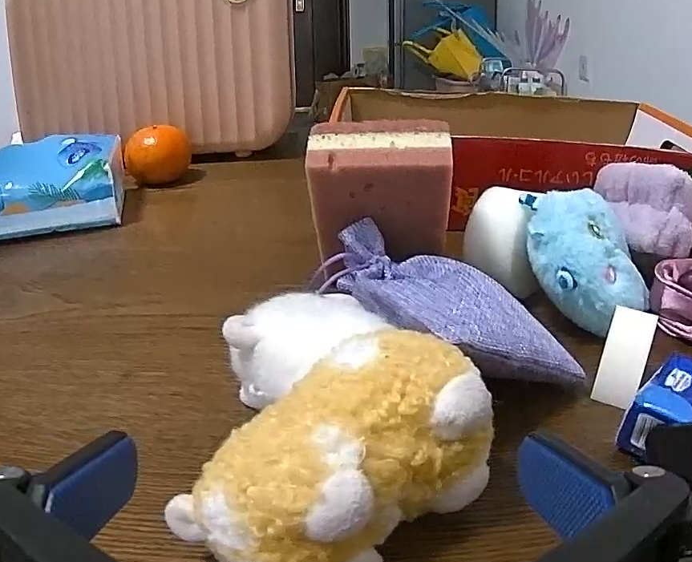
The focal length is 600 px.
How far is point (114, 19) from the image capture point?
52.5cm

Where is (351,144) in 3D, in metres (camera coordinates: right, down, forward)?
(0.003, -0.064, 0.279)

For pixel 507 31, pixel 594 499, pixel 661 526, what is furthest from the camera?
pixel 507 31

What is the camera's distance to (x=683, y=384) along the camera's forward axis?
211mm

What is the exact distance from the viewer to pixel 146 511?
0.639 ft

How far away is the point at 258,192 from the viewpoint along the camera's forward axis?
510 mm

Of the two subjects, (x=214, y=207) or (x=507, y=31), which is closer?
(x=214, y=207)

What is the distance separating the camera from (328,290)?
11.09 inches

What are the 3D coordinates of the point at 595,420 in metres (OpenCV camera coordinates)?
(0.106, 0.059, 0.235)

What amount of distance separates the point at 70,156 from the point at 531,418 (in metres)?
0.389

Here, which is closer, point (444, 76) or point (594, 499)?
point (594, 499)

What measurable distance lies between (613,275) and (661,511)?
0.217 meters

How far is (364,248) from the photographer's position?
0.967ft

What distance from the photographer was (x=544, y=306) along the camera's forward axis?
0.323m

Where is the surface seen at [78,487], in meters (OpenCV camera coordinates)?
(-0.053, 0.041, 0.106)

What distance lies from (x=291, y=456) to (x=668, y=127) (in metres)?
0.527

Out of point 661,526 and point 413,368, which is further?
point 413,368

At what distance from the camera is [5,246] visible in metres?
0.416

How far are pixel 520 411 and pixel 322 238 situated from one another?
0.446ft

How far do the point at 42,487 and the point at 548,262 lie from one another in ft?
0.808

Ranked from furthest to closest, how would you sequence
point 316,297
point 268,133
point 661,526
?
point 268,133, point 316,297, point 661,526

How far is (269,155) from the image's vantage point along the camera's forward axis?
61.9 centimetres

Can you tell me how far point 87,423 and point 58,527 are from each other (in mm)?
180
